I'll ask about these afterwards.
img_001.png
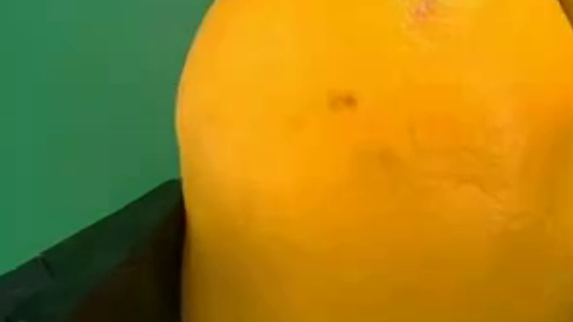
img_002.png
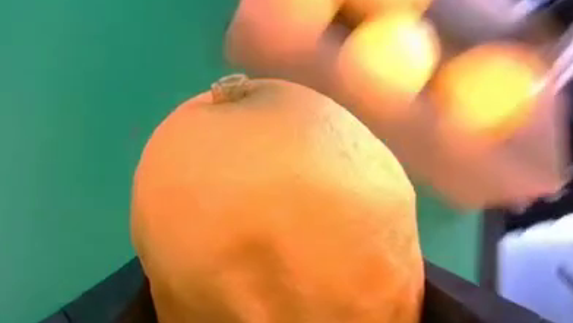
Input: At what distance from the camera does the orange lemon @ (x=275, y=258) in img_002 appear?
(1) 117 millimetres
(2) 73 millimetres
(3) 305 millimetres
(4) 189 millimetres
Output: (2) 73 millimetres
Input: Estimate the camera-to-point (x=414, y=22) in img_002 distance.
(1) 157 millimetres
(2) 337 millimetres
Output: (2) 337 millimetres
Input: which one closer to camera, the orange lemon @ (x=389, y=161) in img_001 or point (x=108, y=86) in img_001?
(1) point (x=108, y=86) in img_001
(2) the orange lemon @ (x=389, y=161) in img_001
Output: (2) the orange lemon @ (x=389, y=161) in img_001
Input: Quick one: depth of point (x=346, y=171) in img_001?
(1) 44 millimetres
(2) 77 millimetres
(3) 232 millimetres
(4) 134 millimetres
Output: (2) 77 millimetres
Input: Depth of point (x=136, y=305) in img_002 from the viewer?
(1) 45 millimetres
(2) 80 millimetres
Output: (2) 80 millimetres
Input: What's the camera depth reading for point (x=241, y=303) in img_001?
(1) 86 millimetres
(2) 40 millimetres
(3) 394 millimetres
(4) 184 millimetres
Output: (1) 86 millimetres
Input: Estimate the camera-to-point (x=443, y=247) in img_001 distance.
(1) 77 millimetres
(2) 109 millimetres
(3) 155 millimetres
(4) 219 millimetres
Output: (1) 77 millimetres
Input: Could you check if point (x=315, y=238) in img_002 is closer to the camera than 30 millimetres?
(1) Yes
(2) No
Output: (2) No
